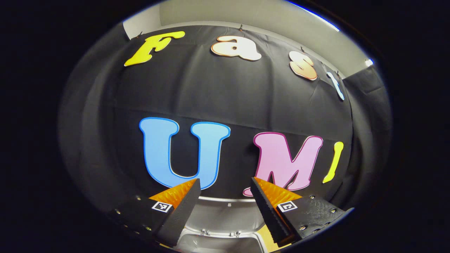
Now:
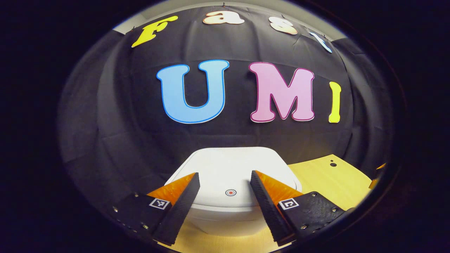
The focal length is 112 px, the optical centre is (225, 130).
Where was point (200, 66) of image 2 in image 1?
[193, 129]
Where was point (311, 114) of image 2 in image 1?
[307, 182]
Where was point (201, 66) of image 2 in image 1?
[194, 129]
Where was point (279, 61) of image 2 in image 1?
[291, 128]
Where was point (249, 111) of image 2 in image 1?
[242, 186]
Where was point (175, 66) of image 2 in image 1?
[163, 119]
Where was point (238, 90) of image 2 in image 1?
[235, 166]
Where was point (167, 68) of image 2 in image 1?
[153, 119]
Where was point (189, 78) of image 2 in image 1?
[177, 141]
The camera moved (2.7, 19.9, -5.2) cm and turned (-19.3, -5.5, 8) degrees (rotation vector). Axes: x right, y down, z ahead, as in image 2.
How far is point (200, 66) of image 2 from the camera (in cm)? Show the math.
Match in image 1: (193, 129)
Lens distortion: too large to triangulate
Depth by eye ≈ 40.8 cm
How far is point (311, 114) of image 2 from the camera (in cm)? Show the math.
Match in image 1: (307, 182)
Lens distortion: too large to triangulate
Depth by eye ≈ 46.4 cm
